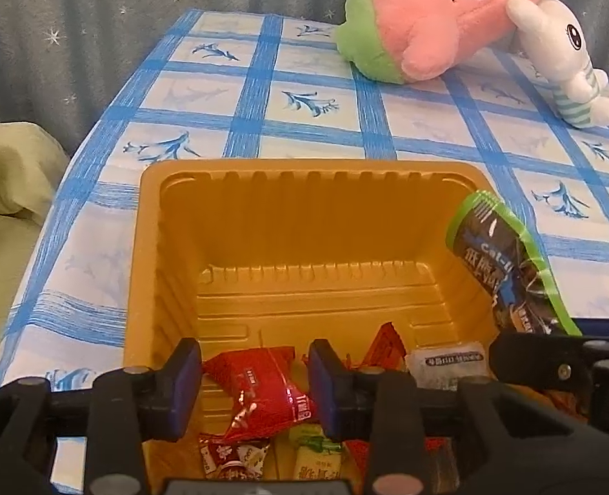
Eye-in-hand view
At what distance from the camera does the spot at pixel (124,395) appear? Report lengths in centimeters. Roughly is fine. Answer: 9
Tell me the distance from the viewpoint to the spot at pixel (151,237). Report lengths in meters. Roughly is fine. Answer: 0.22
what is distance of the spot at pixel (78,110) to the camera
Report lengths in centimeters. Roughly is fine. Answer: 78
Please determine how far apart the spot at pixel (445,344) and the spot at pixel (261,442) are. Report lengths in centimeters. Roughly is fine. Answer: 13
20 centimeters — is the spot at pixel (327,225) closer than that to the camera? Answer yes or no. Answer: no
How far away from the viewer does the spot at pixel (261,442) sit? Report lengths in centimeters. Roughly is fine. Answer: 21
